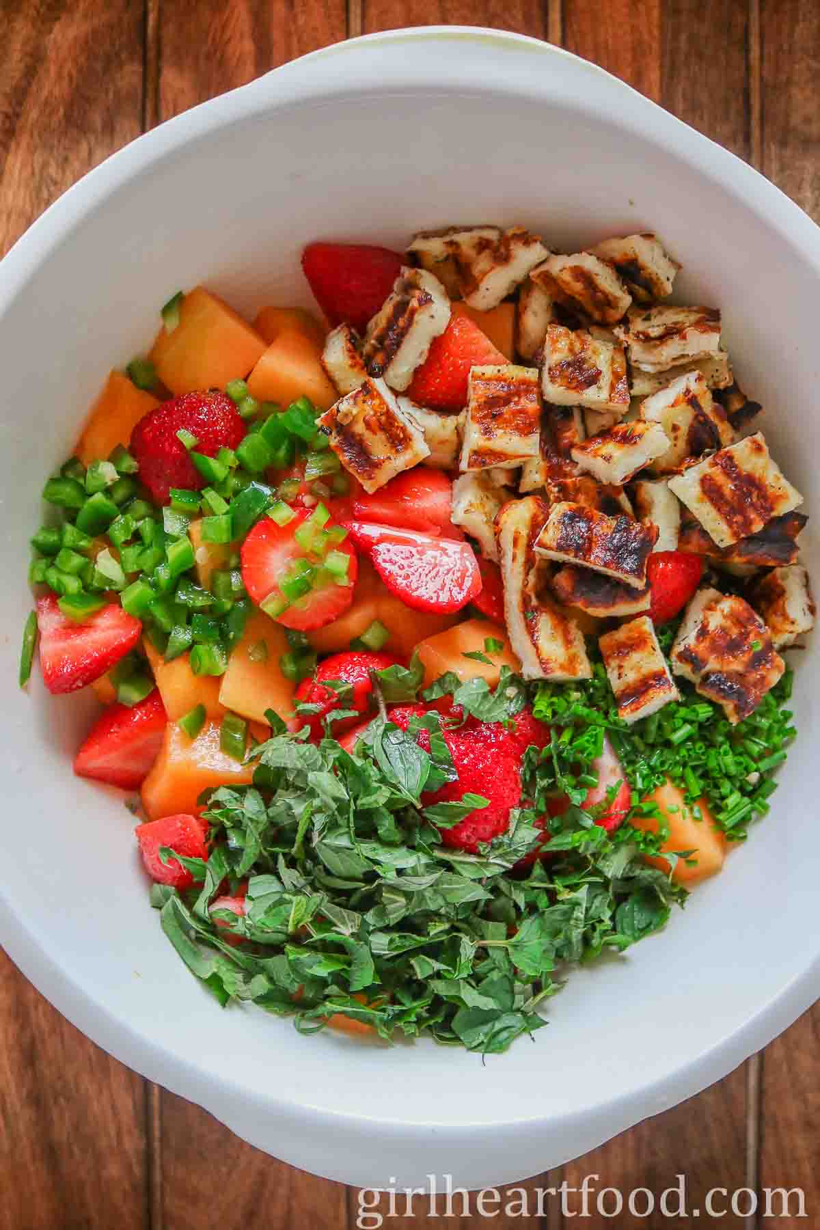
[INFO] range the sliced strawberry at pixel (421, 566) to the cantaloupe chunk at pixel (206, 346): 9.4 cm
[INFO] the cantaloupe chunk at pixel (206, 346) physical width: 2.8 cm
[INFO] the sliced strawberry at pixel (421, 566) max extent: 4.2 cm
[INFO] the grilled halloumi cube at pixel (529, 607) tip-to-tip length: 5.4 cm
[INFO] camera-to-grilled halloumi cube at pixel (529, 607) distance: 43.4 cm
